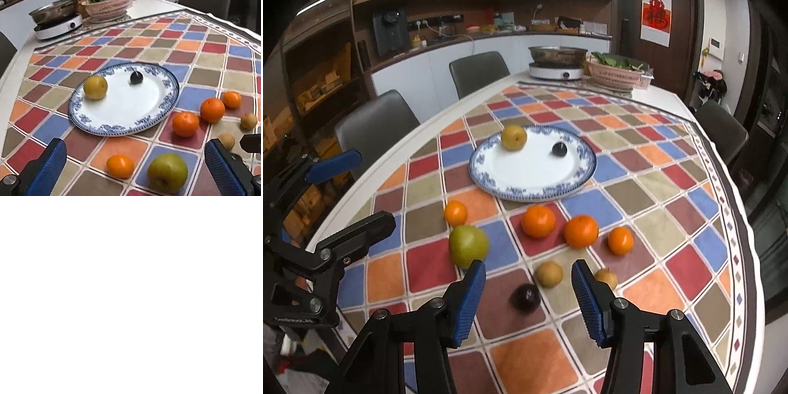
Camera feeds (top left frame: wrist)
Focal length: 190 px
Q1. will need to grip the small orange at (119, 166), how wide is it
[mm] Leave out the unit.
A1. 37

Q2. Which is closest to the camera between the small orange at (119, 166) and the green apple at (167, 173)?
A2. green apple

